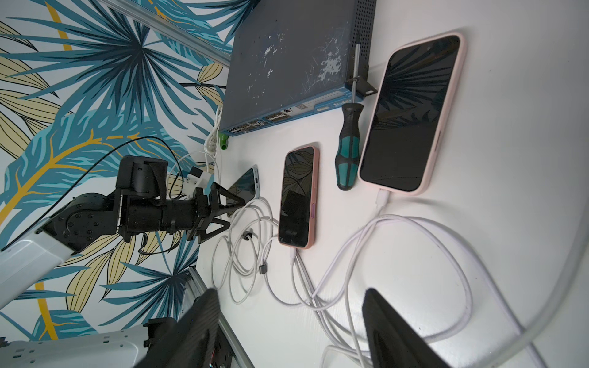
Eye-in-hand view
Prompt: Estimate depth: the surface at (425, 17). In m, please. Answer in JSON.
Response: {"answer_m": 0.231}

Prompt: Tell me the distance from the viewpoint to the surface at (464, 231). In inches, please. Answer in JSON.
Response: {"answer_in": 7.0}

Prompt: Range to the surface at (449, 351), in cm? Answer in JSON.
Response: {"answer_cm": 17.2}

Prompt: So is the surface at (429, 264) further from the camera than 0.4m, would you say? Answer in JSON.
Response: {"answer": false}

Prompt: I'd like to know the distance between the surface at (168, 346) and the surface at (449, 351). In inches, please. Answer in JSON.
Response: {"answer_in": 8.7}

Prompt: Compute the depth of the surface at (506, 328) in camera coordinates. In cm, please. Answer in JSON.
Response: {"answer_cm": 15.0}

